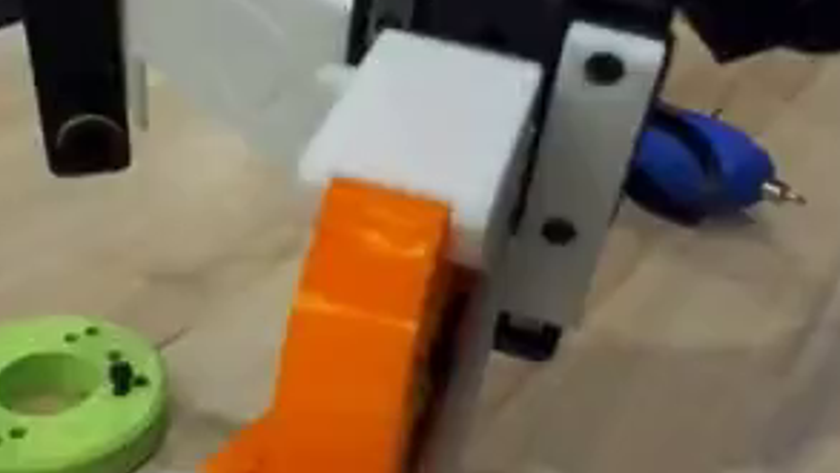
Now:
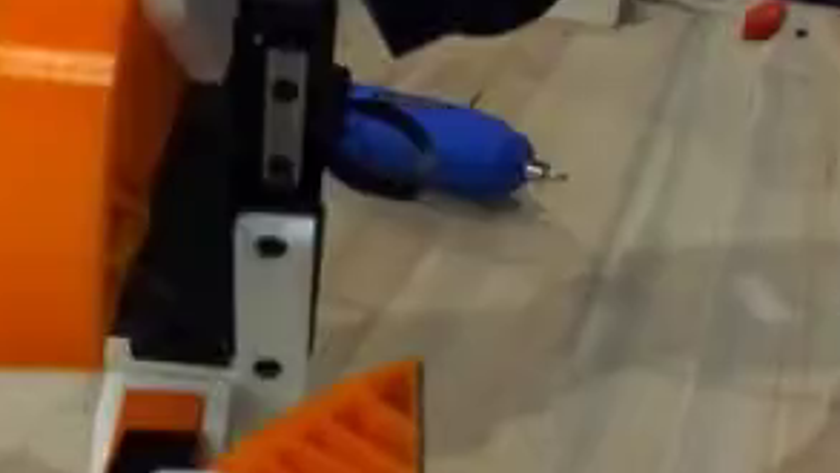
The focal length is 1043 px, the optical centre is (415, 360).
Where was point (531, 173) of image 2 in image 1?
[769, 191]
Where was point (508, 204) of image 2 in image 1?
[739, 220]
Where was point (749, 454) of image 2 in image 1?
out of view
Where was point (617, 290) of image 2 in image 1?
[839, 323]
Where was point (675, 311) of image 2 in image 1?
out of view
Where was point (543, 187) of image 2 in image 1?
[778, 208]
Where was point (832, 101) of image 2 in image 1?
out of view
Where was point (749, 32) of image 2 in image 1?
out of view
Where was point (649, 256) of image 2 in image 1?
out of view
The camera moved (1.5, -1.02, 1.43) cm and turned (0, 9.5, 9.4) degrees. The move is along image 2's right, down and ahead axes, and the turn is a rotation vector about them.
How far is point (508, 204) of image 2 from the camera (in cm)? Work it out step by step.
Same point in image 1: (739, 220)
Lens distortion: small
Without the rotation = (739, 220) rotated by (0, -9.5, -9.4) degrees = (532, 189)
Shift in x = 532 - 508 = 24 px
Pixels from centre = 532 - 415 = 117 px
Depth = (focal length · move right - pixels from centre · move ahead) / shift = (1043 · 1.5 - 117 · 1.43) / 24 = (1564.5 - 167.31) / 24 = 1397.19 / 24 = 58.2 cm
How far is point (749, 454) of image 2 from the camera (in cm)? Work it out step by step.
Same point in image 1: out of view, so can't triangulate
Depth by eye ≈ 43.2 cm
